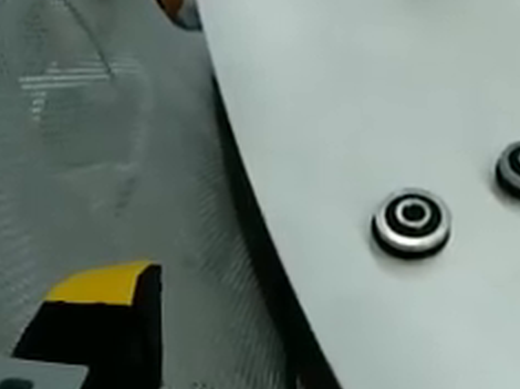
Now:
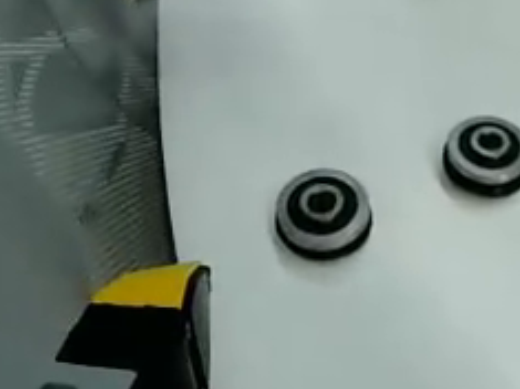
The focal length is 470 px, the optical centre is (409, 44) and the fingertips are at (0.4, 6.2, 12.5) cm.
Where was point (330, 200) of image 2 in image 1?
[420, 211]
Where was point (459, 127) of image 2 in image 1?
[507, 149]
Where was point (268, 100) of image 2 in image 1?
[337, 129]
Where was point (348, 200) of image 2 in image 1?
[433, 211]
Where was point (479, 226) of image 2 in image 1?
out of view
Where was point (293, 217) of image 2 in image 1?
[390, 225]
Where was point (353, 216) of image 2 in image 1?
[439, 224]
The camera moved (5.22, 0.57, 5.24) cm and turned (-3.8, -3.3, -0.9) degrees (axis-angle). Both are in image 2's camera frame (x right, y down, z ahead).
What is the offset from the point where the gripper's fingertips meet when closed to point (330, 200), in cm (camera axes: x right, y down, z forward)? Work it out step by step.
Match in image 1: (420, 211)
Lens distortion: small
With the camera's turn undone = (420, 211) rotated by (3.8, 3.3, 0.9) degrees = (444, 177)
Parallax in x = 444 - 330 = 114 px
Pixels from centre = 444 - 409 = 35 px
Depth = (focal length · move right - pixels from centre · move ahead) / parallax = (470 · 5.22 - 35 · 5.24) / 114 = (2453.4 - 183.4) / 114 = 2270 / 114 = 19.9 cm
Right of the camera ≈ -3.5 cm
Down from the camera ≈ 6.9 cm
Offset = (right, down, depth) - fingertips = (-3.5, 6.9, 19.9) - (0.4, 6.2, 12.5) = (-3.9, 0.7, 7.4) cm
If I closed now, would that point be between the fingertips? no
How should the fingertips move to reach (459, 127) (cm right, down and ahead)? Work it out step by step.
Match in image 1: (507, 149)
Lens distortion: small
With the camera's turn undone = (507, 149) rotated by (3.8, 3.3, 0.9) degrees = (533, 120)
Parallax in x = 533 - 459 = 74 px
Pixels from centre = 533 - 409 = 124 px
Depth = (focal length · move right - pixels from centre · move ahead) / parallax = (470 · 5.22 - 124 · 5.24) / 74 = (2453.4 - 649.76) / 74 = 1803.64 / 74 = 24.4 cm
Right of the camera = (x - centre x) · depth / focal length = (459 - 409) · 24.4 / 470 = 2.6 cm
Down from the camera = (y - centre y) · depth / focal length = (127 - 44) · 24.4 / 470 = 4.3 cm
Offset = (right, down, depth) - fingertips = (2.6, 4.3, 24.4) - (0.4, 6.2, 12.5) = (2.2, -1.9, 11.9) cm
If I closed now, would that point be between the fingertips? no
